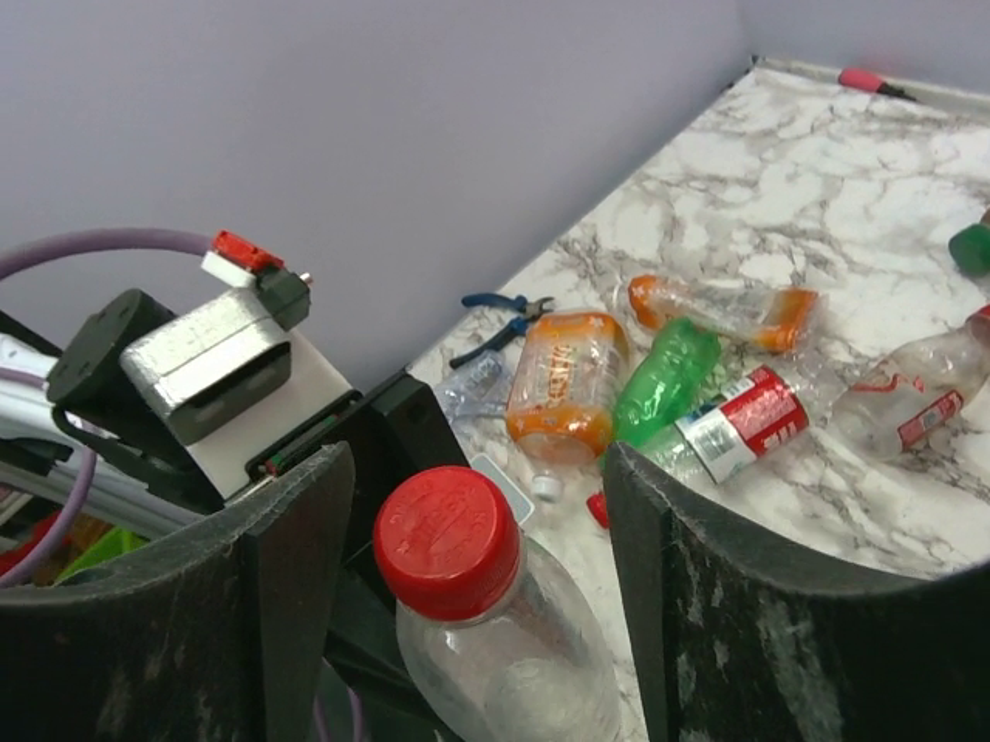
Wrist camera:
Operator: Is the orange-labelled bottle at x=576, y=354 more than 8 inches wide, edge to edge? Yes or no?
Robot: no
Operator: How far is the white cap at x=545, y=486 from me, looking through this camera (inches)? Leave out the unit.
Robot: 21.8
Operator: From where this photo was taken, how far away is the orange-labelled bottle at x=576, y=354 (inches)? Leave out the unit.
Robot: 23.6
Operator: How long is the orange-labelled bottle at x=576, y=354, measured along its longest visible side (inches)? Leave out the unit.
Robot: 6.2
